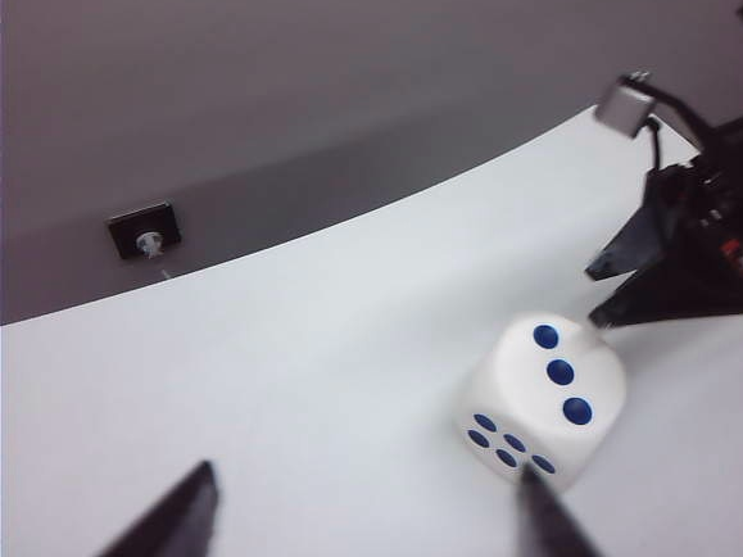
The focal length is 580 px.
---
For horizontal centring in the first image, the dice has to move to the left.
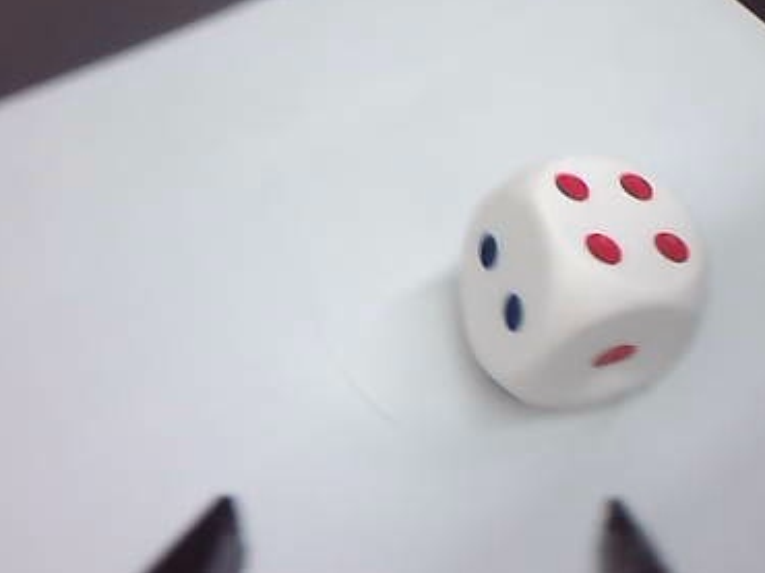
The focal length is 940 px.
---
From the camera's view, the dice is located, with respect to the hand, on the right.
